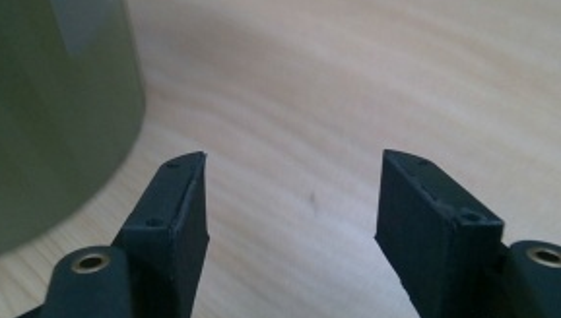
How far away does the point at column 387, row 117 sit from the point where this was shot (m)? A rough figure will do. 0.21 metres
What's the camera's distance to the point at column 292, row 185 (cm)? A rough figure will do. 19 centimetres
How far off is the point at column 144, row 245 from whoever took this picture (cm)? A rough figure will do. 7 centimetres
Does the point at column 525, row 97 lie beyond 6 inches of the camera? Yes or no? Yes
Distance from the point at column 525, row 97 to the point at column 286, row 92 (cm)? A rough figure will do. 12 centimetres
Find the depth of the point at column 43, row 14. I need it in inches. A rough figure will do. 5 inches
